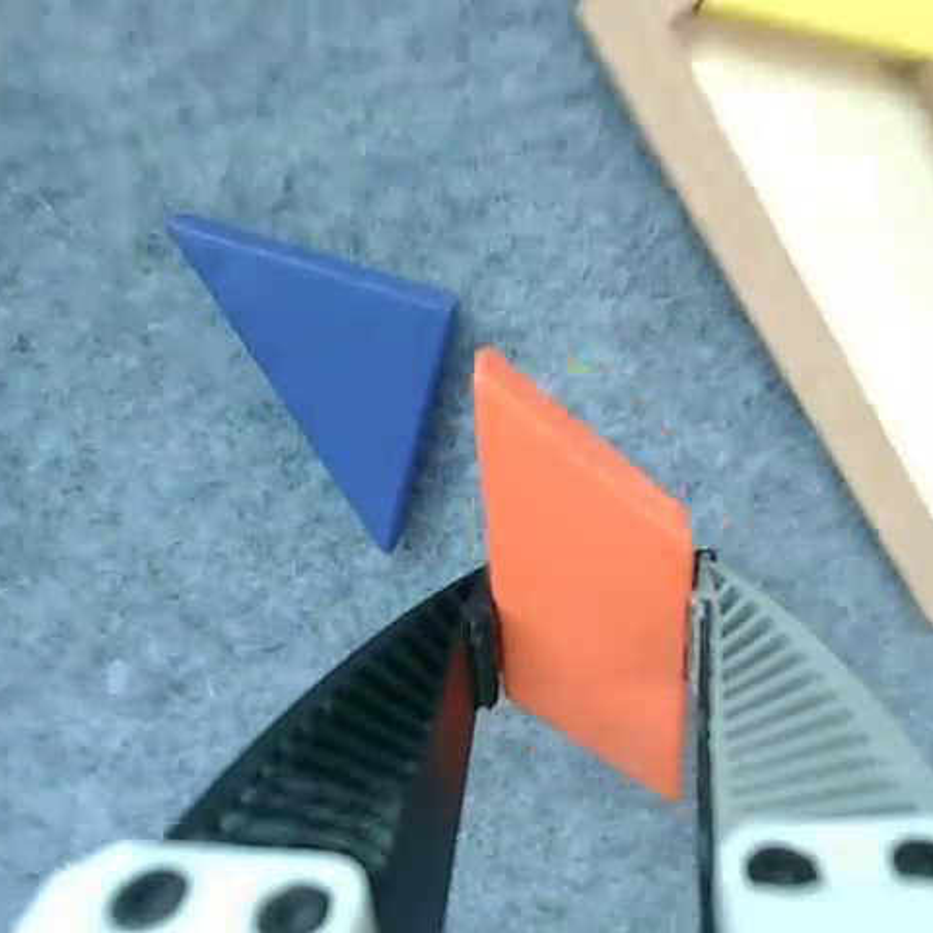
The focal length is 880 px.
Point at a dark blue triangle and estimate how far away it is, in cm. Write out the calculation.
Location: (343, 348)
Endpoints: (274, 388), (428, 285)
Size in pixels = √((428 − 274)² + (388 − 285)²) = 185 px
True size ≈ 3.1 cm
Depth = focal length × true size / size in pixels = 880 × 3.1 / 185 = 14.7 cm
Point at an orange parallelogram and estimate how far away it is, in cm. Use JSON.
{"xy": [576, 564], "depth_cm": 12.4}
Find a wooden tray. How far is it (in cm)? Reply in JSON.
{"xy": [862, 311], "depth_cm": 14.7}
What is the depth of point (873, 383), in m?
0.152
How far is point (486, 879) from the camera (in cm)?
19.1
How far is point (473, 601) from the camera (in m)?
0.125
